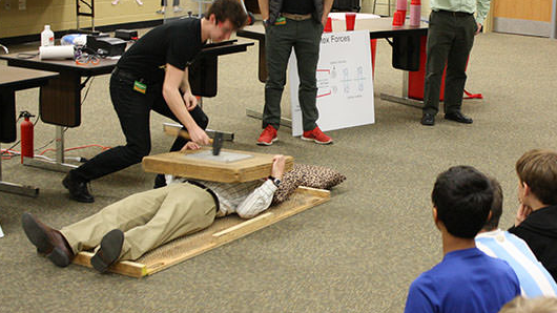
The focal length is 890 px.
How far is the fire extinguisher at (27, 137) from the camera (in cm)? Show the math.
Edges: (27, 112), (26, 158)
Physical span ≈ 27.9 cm
Span in pixels = √((27 - 26)² + (158 - 112)²) = 46 px
Depth = focal length × physical span / span in pixels = 890 × 27.9 / 46 = 539.8 cm
